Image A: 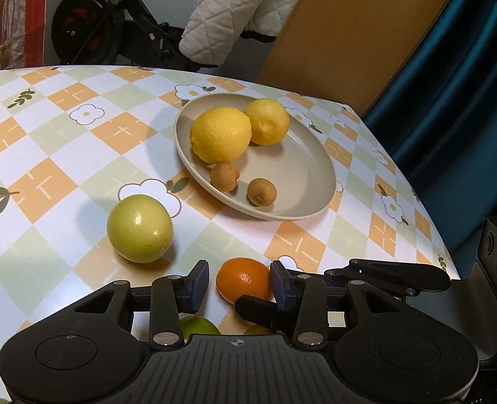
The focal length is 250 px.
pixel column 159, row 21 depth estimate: 96.1 centimetres.
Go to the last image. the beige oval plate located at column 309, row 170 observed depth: 31.0 centimetres.
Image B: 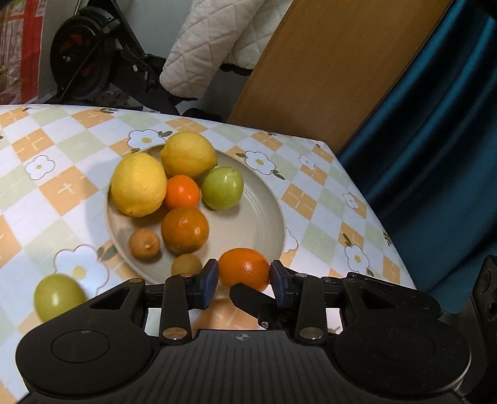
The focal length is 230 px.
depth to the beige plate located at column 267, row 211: 28.7 centimetres.
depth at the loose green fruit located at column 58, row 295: 11.2 centimetres.
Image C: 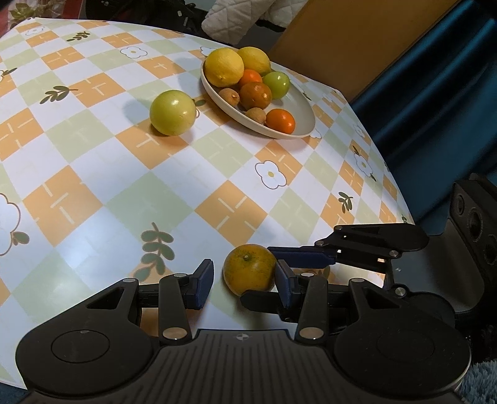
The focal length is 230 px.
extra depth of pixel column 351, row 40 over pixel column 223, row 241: 28.2 centimetres.
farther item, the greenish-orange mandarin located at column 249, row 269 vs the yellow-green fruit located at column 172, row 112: The yellow-green fruit.
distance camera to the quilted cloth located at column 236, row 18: 59.4 centimetres.
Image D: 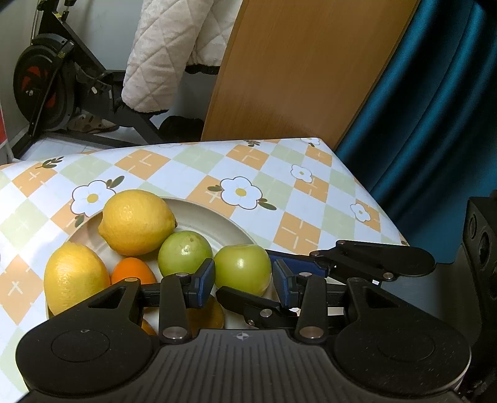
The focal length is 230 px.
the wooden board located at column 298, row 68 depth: 38.8 centimetres.
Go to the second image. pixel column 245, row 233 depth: 26.7 centimetres.
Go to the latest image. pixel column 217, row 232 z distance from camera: 22.7 centimetres.
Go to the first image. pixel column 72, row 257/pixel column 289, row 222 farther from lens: Pixel column 289, row 222.
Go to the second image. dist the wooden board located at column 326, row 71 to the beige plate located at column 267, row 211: 40.7 centimetres.
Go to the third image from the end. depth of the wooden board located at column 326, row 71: 45.4 centimetres.
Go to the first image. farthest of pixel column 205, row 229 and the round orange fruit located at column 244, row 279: Pixel column 205, row 229.
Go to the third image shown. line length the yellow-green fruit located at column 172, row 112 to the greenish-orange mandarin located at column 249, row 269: 15.4 centimetres.
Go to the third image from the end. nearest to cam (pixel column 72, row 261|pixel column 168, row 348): Pixel column 168, row 348.
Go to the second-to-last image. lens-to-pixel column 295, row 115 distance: 36.3 centimetres.
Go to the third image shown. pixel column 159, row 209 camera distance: 18.9 centimetres.
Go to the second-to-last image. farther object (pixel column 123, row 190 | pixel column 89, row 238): Pixel column 123, row 190.
